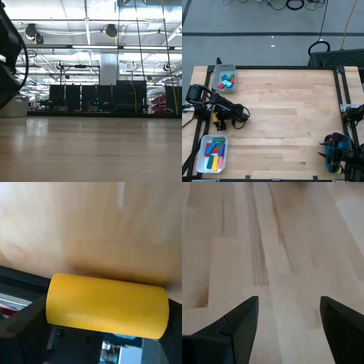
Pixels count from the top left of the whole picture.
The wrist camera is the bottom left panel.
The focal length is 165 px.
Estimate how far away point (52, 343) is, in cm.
11.3
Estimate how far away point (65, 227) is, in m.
0.063
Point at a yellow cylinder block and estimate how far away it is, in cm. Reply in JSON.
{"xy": [107, 306], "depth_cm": 7.6}
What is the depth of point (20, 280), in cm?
12.4
